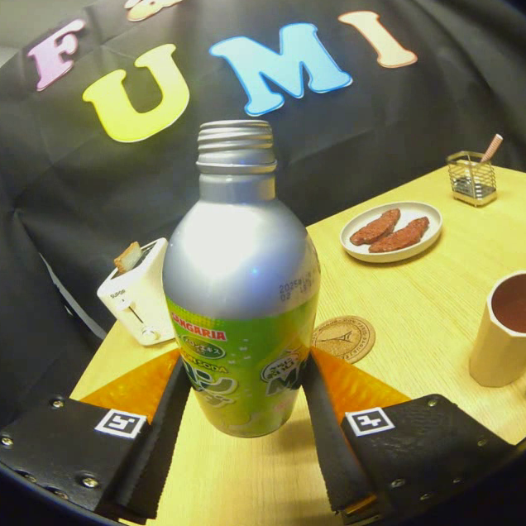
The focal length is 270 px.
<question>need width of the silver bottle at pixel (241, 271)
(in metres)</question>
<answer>approximately 0.056 m</answer>
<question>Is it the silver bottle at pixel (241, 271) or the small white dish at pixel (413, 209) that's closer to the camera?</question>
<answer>the silver bottle</answer>
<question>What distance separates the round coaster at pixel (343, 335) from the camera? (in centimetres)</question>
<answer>approximately 31.5 cm</answer>
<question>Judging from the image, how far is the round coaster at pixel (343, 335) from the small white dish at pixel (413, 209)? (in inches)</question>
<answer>approximately 14.1 in</answer>
